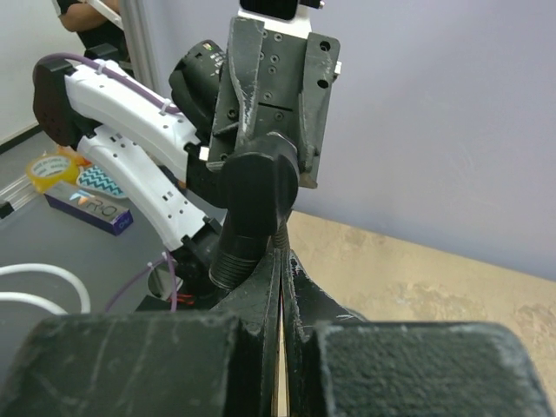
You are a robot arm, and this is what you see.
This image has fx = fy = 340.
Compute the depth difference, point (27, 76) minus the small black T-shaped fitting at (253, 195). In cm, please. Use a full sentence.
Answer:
Subtracting the depth of the small black T-shaped fitting at (253, 195) from that of point (27, 76) gives 206.4 cm.
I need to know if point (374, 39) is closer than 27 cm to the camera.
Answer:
no
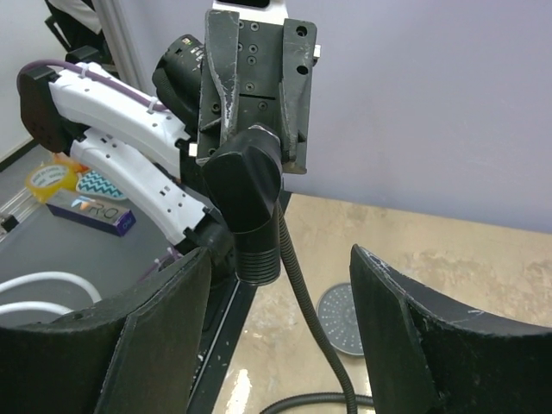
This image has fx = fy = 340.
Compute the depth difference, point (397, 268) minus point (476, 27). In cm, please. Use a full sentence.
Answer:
Subtracting the depth of point (476, 27) from that of point (397, 268) gives 13.0 cm.
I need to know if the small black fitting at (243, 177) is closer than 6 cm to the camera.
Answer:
no
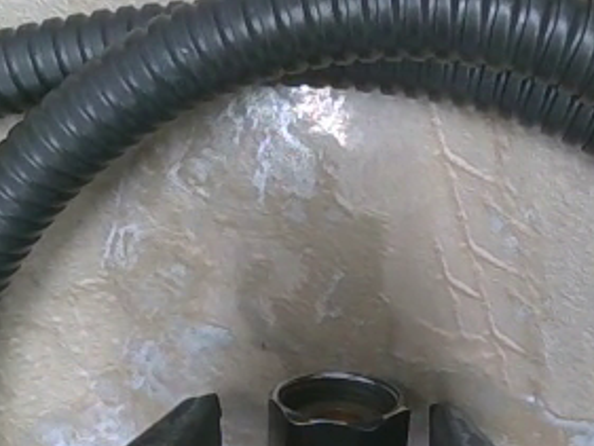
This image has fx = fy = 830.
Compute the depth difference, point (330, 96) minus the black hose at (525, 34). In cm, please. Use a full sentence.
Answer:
Subtracting the depth of the black hose at (525, 34) from that of point (330, 96) gives 3.0 cm.
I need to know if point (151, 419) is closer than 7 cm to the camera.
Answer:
no
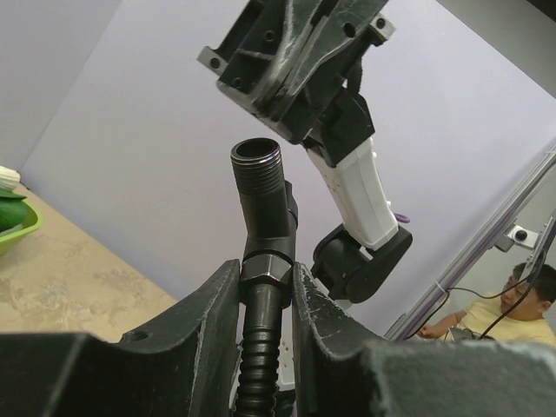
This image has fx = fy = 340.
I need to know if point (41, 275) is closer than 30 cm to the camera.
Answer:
no
